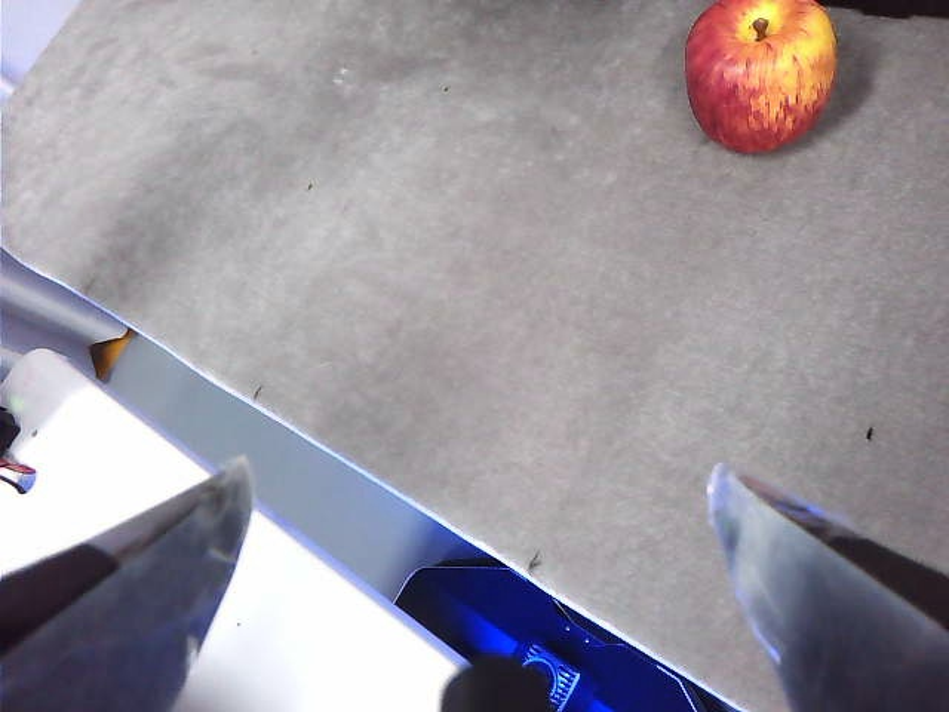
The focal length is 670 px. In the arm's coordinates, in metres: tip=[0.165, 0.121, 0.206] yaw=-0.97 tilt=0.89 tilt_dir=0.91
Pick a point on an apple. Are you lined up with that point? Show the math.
Apple: at (761, 71)
Where the gripper would land, going straight down: (637, 600)
Gap right in the image ≈ 0.088 m
Gap up in the image ≈ 0.219 m
Image right, in the arm's axes = (cos(yaw), sin(yaw)) = (cos(-0.97), sin(-0.97)) = (0.565, -0.825)
Image up, in the arm's axes = (-sin(yaw), cos(yaw)) = (0.825, 0.565)
Move = gap right × image right + gap up × image up = 0.088 × (0.565, -0.825) + 0.219 × (0.825, 0.565) = (0.230, 0.051) m
Target = tip + move = (0.165, 0.121) + (0.230, 0.051) = (0.395, 0.172) m
Distance to move = √(0.230² + 0.051²) = 0.236 m
Lined up (within 0.02 m)? 0.236 ≥ 0.02, so no
